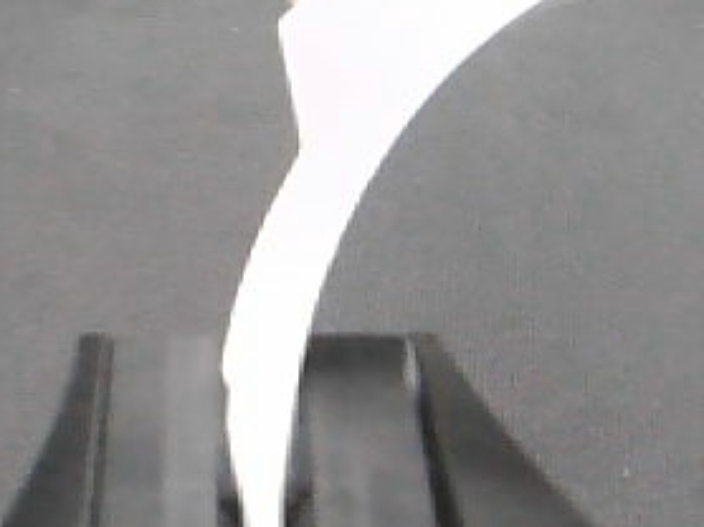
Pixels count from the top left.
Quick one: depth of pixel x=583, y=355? It's roughly 64.3 centimeters from the lens.
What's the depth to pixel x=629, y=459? I'd estimate 59.0 centimeters.
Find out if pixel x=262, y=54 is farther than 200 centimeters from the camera no
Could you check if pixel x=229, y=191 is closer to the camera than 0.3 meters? no
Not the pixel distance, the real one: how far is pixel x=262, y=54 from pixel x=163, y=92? Close to 8.6 centimeters.
